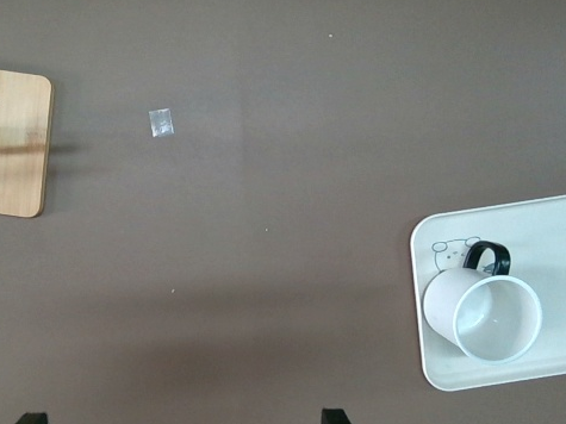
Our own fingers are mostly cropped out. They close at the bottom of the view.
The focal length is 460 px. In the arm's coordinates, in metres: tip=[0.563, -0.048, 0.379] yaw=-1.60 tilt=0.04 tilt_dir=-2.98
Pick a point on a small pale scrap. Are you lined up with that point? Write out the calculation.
Small pale scrap: pixel (161, 123)
Going straight down, the gripper lands at: (206, 258)
Error right in the picture ≈ -0.048 m
Error up in the picture ≈ 0.158 m
Picture right, in the arm's axes = (cos(yaw), sin(yaw)) = (cos(-1.60), sin(-1.60)) = (-0.029, -1.000)
Picture up, in the arm's axes = (-sin(yaw), cos(yaw)) = (1.000, -0.029)
Move = error right · picture right + error up · picture up = -0.048 · (-0.029, -1.000) + 0.158 · (1.000, -0.029) = (0.159, 0.043) m
Target = tip + move = (0.563, -0.048) + (0.159, 0.043) = (0.722, -0.005) m
Distance to move = √(0.159² + 0.043²) = 0.165 m
Lined up (within 0.02 m)? 0.165 ≥ 0.02, so no
